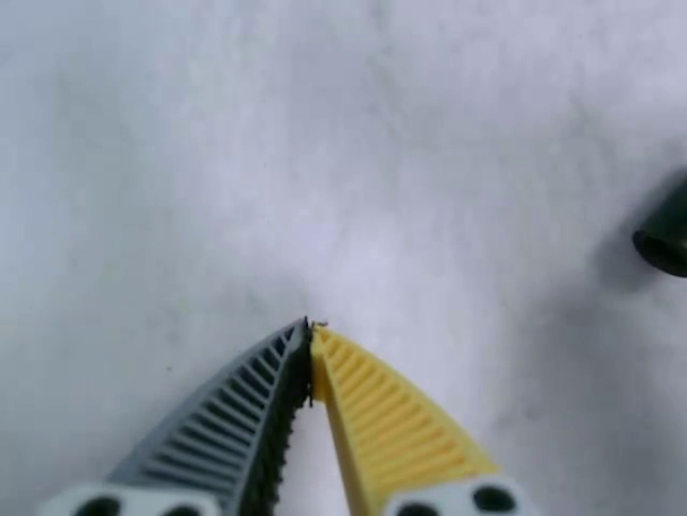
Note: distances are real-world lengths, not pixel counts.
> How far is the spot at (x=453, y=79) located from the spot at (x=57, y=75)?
~12.5 cm
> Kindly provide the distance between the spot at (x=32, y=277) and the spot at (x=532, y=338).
~14.8 cm
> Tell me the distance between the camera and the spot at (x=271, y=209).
~14.5 cm
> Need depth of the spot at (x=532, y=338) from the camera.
~13.4 cm
